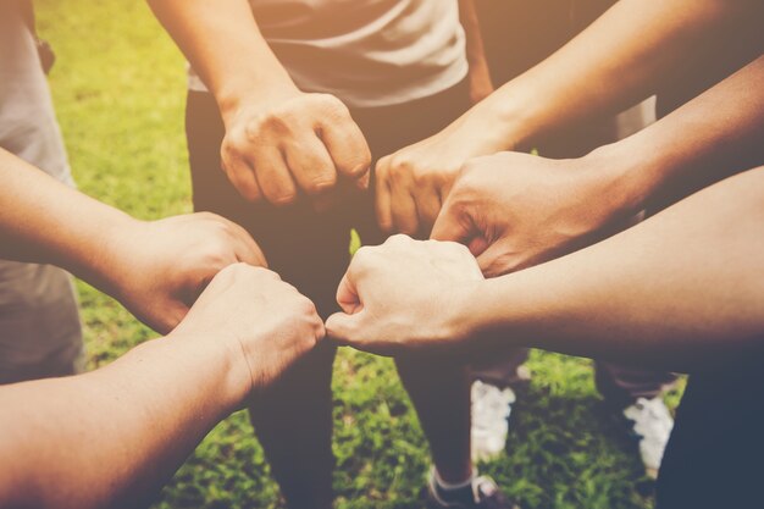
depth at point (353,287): 117.6 centimeters.
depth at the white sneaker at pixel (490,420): 187.7 centimeters.
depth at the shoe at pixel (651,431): 179.8 centimeters.
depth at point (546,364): 207.3 centimeters.
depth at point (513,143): 126.7 centimeters.
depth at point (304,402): 149.2 centimeters.
